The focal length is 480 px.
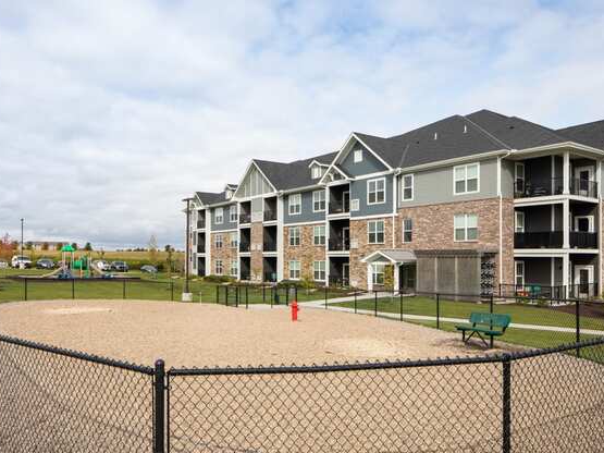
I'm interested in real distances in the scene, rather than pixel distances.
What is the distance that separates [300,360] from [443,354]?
4004 mm

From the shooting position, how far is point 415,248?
113 feet

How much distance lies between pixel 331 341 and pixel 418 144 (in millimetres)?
26002

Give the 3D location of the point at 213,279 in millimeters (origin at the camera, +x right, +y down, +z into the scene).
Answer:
(-10122, 6052, 54254)

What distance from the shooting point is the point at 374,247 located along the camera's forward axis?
37085mm

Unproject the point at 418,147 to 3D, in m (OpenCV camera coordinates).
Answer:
(8.96, -6.08, 37.01)

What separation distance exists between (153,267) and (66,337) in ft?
214

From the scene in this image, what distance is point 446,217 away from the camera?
107 feet

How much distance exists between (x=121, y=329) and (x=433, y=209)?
23.0m

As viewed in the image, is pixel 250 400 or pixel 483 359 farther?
pixel 250 400

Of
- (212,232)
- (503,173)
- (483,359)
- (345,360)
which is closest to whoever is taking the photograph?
(483,359)

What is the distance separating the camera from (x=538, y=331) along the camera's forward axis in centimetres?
1785

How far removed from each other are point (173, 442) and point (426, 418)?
12.9 feet

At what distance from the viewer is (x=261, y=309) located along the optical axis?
2465cm

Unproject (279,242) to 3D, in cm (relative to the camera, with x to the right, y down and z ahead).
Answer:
(-234, 161, 4839)

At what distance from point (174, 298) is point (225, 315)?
38.6 ft

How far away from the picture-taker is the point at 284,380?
10.1 meters

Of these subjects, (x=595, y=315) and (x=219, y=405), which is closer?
(x=219, y=405)

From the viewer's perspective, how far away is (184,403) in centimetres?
822

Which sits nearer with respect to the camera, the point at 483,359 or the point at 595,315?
the point at 483,359

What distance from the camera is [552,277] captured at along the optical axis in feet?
98.4

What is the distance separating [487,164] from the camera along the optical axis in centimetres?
3063

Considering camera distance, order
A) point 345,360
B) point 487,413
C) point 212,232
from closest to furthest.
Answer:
point 487,413
point 345,360
point 212,232
